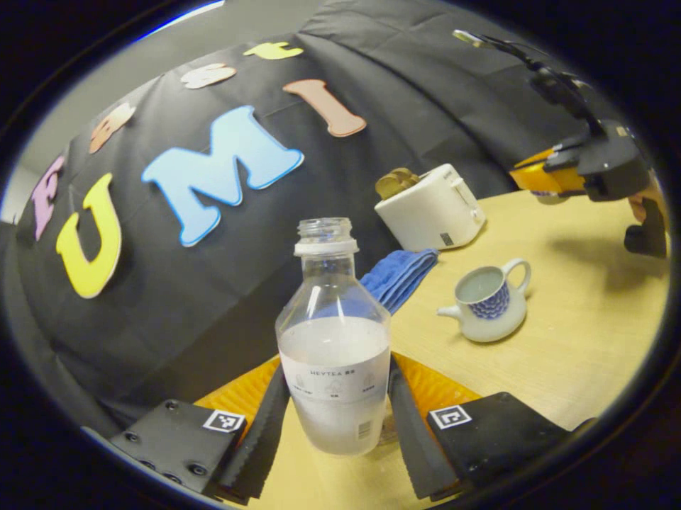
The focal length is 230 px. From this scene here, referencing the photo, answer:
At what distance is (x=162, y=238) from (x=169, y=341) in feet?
0.993

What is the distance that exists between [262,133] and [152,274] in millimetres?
486

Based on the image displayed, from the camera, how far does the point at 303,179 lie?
19.82 inches

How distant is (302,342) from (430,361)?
0.680 feet

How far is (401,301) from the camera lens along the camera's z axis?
410 mm

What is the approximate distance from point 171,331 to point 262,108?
2.372 ft

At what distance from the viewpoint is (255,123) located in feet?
1.544

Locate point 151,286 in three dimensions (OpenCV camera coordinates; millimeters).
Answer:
(-466, 86, 412)

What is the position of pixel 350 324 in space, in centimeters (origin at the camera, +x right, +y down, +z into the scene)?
(0.5, 3.7, 10.1)

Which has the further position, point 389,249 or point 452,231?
point 389,249

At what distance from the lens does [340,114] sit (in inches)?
20.43

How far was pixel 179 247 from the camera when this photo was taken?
430 millimetres

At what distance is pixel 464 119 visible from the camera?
1.467 ft

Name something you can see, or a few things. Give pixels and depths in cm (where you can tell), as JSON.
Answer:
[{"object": "white teapot", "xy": [486, 300], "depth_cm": 18.1}, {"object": "clear water bottle", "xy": [333, 341]}]

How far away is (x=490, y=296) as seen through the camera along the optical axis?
0.179 metres

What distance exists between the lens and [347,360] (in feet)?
0.298
